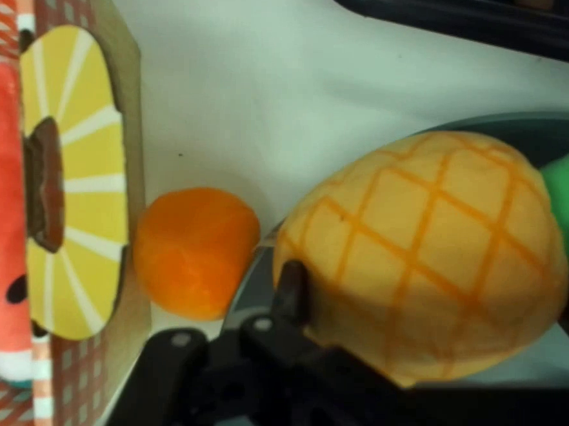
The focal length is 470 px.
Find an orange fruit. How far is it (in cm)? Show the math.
Position in the image: (197, 234)
Opposite edges: (168, 311), (214, 189)
Size in pixels = sqrt((214 - 168)^2 + (311 - 189)^2) = 130 px
Real size ≈ 5.3 cm
Distance from the camera = focal length * real size / size in pixels = 470 * 5.3 / 130 = 19.2 cm
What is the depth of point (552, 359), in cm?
20.5
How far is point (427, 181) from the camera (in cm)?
13.9
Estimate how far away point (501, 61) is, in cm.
20.8
